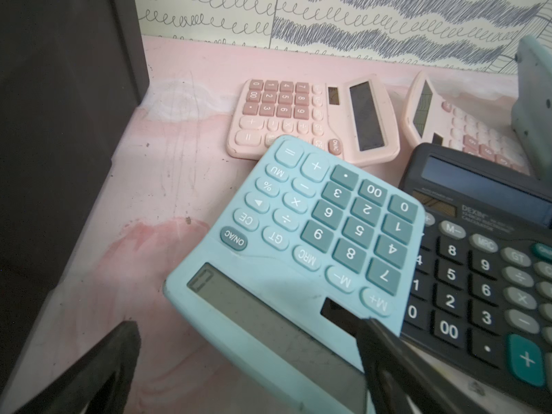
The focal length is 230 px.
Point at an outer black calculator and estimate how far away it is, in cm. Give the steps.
Position in the image: (491, 314)
Edge pixels: (490, 161), (493, 386)
Size in the image = sqrt((493 - 490)^2 + (386 - 161)^2) = 225 px
True size ≈ 15.0 cm
Depth = focal length * true size / size in the image = 230 * 15.0 / 225 = 15.3 cm
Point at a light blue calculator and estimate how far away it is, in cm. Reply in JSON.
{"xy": [302, 262], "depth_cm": 13.7}
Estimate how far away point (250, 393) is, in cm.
12.4
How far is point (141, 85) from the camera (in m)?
0.229
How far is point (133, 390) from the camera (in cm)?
12.0
